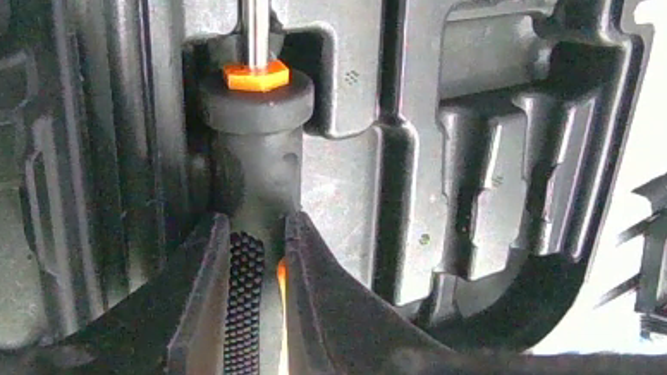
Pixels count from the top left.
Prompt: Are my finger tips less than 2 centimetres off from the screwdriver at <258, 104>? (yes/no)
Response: no

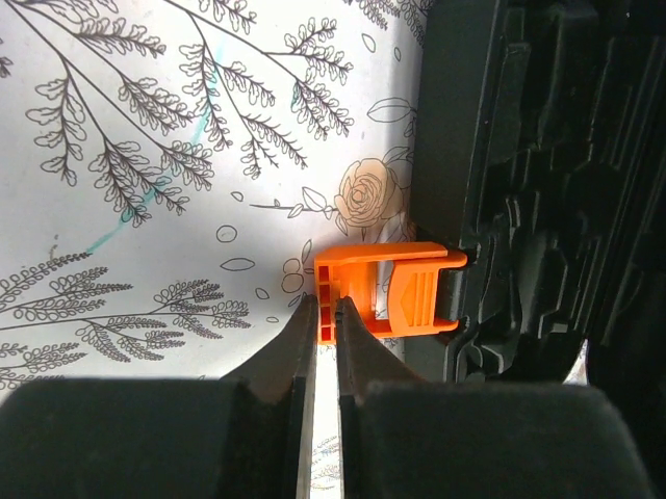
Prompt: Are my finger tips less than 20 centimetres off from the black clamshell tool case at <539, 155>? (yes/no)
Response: yes

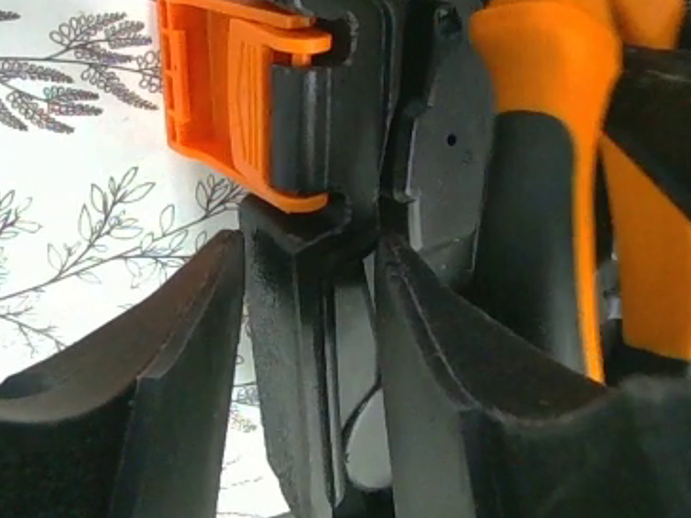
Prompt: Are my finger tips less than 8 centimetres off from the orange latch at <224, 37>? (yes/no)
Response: yes

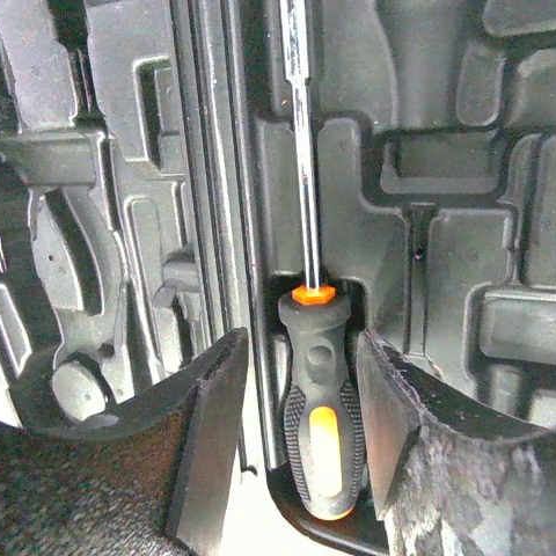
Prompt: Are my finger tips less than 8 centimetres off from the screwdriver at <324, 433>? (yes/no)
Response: yes

